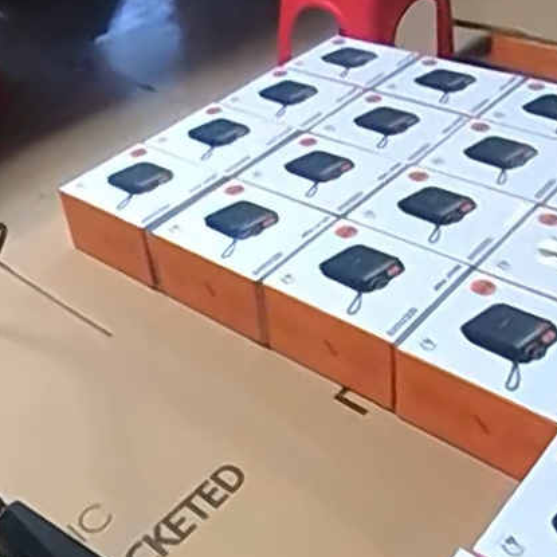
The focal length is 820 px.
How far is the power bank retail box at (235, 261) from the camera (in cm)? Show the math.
Edge pixels: (148, 245), (334, 218)
True size ≈ 15.1 cm
Size in the image = √((334 − 148)² + (245 − 218)²) = 188 px
Distance from the camera = focal length × true size ÷ size in the image = 820 × 15.1 ÷ 188 = 65.9 cm
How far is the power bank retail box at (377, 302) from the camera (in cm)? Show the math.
Edge pixels: (269, 346), (468, 266)
True size ≈ 15.6 cm
Size in the image = √((468 − 269)² + (346 − 266)²) = 214 px
Distance from the camera = focal length × true size ÷ size in the image = 820 × 15.6 ÷ 214 = 59.8 cm
